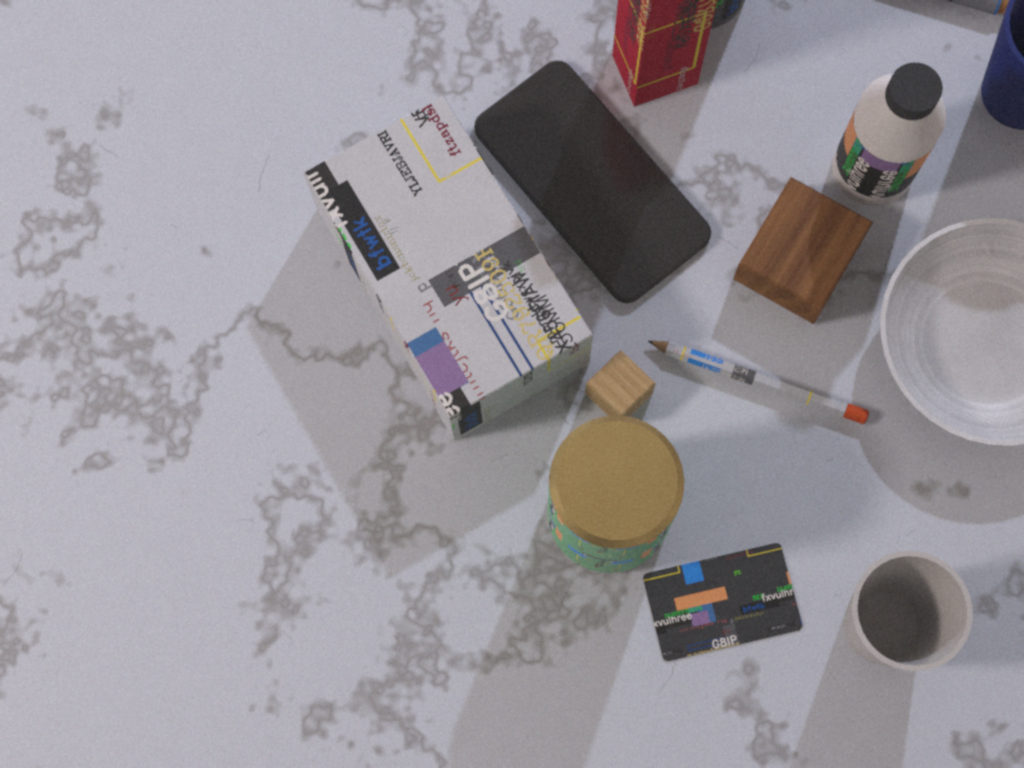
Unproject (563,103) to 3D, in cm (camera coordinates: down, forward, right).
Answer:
(-17.9, 109.4, 3.3)

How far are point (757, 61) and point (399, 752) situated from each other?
0.491 meters

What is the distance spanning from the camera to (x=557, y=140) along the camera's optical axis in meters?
1.089

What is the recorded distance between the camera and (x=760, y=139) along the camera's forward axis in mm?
1096

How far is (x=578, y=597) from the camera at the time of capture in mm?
1028

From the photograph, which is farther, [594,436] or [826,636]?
[826,636]

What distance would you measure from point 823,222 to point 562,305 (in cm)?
17.5

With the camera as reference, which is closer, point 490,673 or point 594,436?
point 594,436

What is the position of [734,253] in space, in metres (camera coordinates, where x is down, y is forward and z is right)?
(-0.082, 1.078, 0.140)

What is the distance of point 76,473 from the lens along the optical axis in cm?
105.0

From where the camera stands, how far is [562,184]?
108.2 centimetres

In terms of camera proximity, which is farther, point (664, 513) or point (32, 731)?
point (32, 731)

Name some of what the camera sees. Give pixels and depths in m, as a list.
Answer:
- box (450, 267): 1.008 m
- phone (592, 181): 1.082 m

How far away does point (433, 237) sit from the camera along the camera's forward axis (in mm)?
1013

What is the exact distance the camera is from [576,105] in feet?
3.589

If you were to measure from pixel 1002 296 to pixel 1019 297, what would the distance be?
0.034 ft

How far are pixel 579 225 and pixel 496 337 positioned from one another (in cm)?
11.7

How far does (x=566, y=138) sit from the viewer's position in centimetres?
108.9
